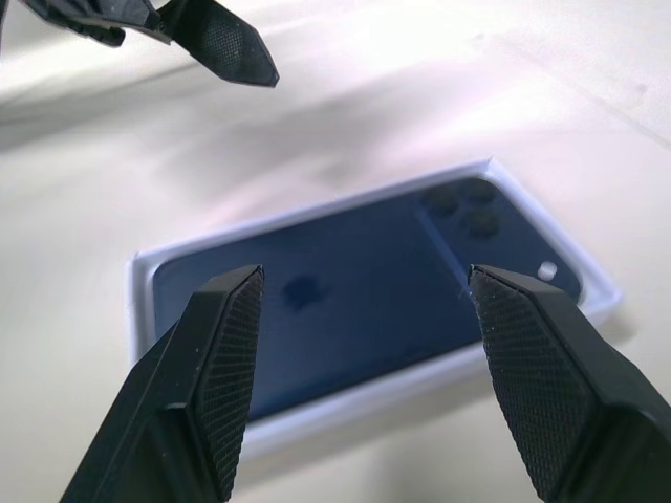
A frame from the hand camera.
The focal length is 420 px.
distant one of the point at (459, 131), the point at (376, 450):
The point at (459, 131).
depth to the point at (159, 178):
24.0 centimeters.
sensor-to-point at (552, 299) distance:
7.4 centimeters.
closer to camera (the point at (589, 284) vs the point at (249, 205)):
The point at (589, 284).
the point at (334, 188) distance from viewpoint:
21.8 centimeters.
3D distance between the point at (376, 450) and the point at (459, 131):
18.5 centimeters.
